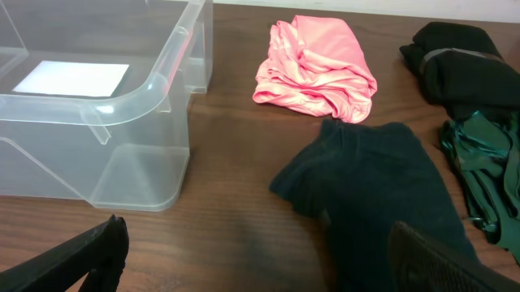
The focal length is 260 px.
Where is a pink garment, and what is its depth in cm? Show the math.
Position in the image: (314, 78)
Edges: (268, 54), (374, 78)
Apparent size = sqrt((374 - 268)^2 + (78 - 54)^2) = 109 px
Real size: about 14.5 cm
Depth = focal length * real size / apparent size = 260 * 14.5 / 109 = 34.6 cm
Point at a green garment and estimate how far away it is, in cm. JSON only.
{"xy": [481, 146], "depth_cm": 25.1}
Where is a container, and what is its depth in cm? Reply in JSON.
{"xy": [94, 149], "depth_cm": 15.5}
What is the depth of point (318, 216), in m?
0.219
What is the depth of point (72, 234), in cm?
21.9
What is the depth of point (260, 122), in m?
0.315
